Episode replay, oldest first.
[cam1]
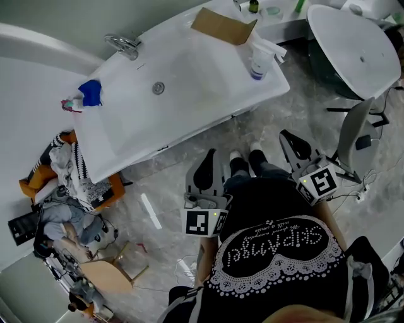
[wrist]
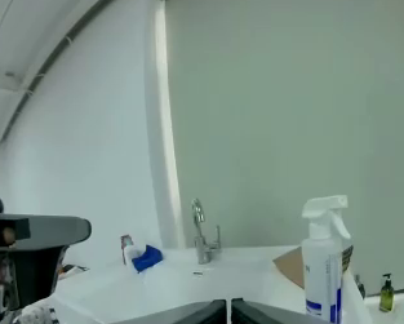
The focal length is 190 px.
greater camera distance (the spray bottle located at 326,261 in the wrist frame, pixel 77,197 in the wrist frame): pixel 77,197 in the wrist frame
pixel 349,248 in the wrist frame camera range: 33.9 cm
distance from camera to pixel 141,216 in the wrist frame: 97.4 cm
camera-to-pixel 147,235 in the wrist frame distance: 94.1 cm
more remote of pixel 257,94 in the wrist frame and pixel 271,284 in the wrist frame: pixel 257,94 in the wrist frame
